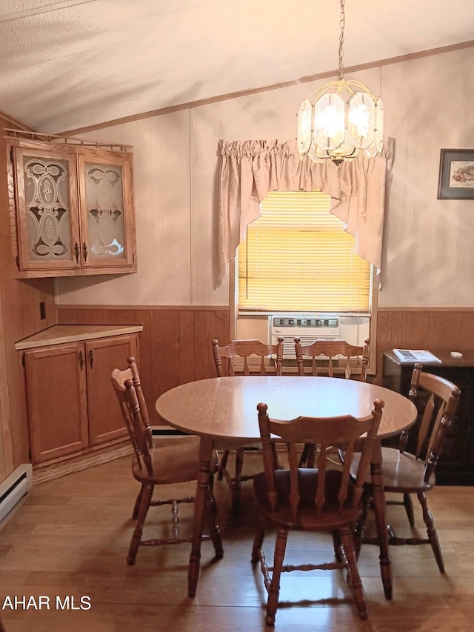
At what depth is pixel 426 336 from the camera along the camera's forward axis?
3727 mm

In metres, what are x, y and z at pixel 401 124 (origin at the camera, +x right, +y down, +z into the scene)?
(1.11, -1.29, 3.54)

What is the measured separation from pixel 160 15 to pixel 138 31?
0.52 ft

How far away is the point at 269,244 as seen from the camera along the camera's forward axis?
376 cm

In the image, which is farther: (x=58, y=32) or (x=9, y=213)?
(x=9, y=213)

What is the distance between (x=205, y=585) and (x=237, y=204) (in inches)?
93.2

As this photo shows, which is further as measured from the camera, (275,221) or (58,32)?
(275,221)

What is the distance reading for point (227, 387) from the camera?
2.77 metres

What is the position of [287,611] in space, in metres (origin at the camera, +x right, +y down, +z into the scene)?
(0.21, 1.22, 2.15)

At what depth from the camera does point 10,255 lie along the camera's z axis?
305 centimetres

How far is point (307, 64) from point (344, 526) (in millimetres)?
2729

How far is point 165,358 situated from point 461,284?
2.18 meters

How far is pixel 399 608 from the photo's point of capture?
2.18 m

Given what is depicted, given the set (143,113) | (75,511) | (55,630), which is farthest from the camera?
(143,113)

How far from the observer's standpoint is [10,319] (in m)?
3.07

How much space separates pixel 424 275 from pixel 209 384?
1.81 metres

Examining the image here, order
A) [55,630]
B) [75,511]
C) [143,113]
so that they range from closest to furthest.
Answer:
[55,630]
[75,511]
[143,113]

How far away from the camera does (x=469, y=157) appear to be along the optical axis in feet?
11.6

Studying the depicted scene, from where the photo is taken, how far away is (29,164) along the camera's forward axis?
10.3ft

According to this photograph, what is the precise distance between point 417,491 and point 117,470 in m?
1.98

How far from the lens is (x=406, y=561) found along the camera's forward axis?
8.25 ft

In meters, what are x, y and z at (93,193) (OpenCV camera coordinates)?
(-0.95, -0.81, 3.46)
